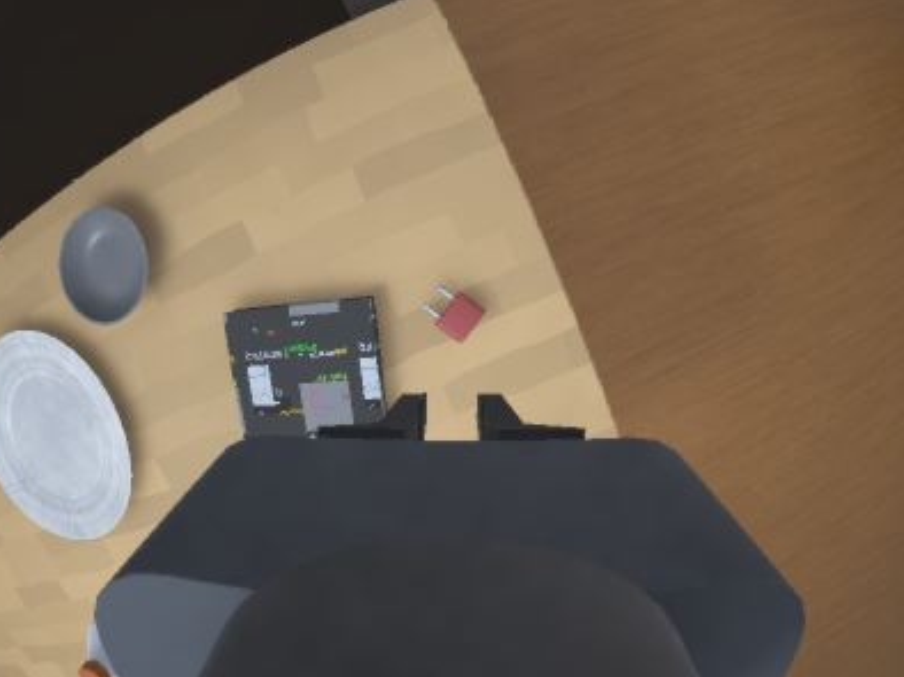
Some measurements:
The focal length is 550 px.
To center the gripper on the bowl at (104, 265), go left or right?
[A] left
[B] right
[A]
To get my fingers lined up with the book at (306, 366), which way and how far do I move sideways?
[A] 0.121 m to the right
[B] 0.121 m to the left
[B]
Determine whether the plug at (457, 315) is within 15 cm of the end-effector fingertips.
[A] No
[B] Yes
[A]
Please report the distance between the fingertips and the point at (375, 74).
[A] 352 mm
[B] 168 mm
[A]
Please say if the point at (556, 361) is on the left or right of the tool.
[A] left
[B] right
[B]
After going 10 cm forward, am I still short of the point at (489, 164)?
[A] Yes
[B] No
[A]
